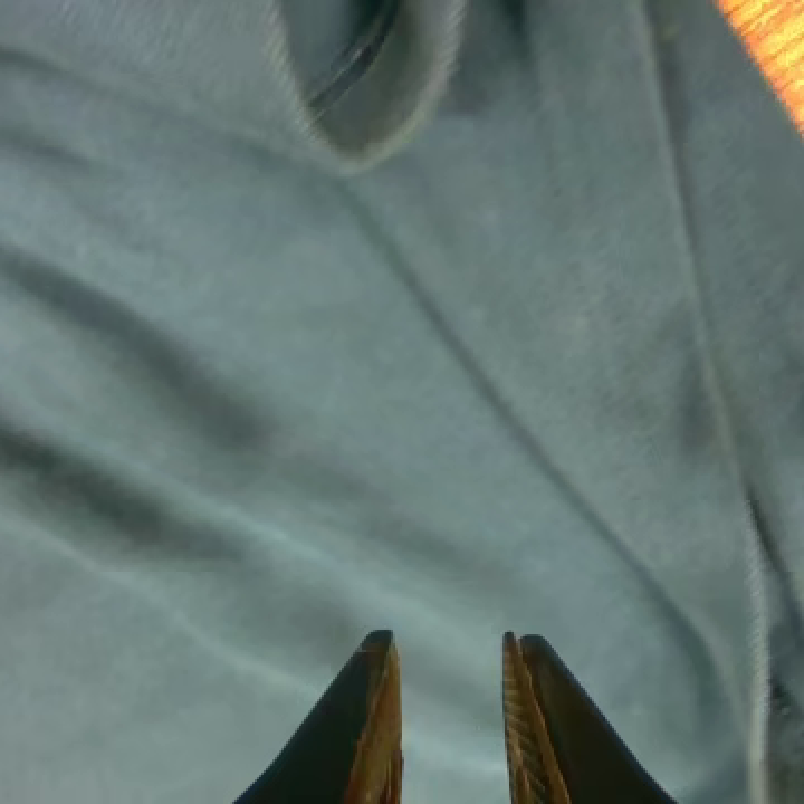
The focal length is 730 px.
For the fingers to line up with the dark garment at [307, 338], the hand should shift 3.6cm left.
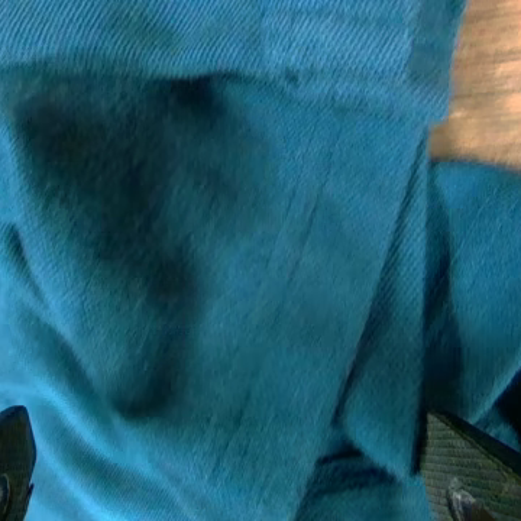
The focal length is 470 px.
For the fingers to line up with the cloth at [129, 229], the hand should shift 2.6cm left.
